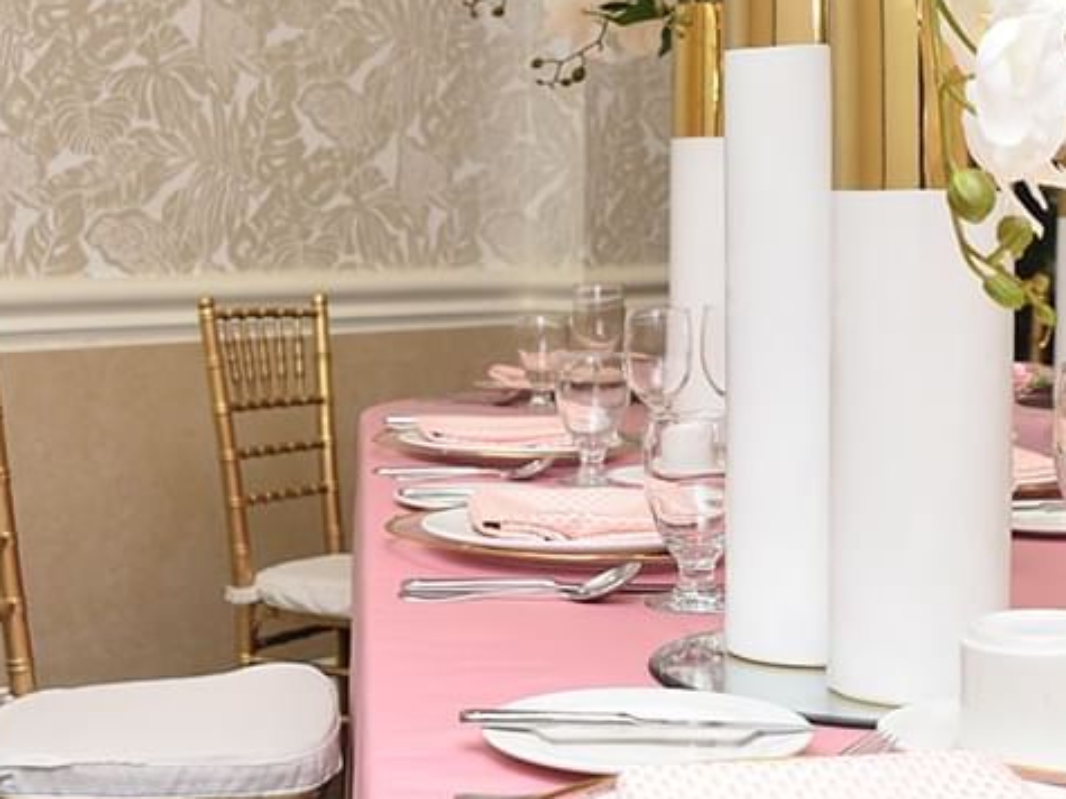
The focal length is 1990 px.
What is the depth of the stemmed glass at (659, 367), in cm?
192.5
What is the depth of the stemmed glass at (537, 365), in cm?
287.7
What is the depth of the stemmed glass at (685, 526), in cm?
150.8
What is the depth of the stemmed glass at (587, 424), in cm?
203.7
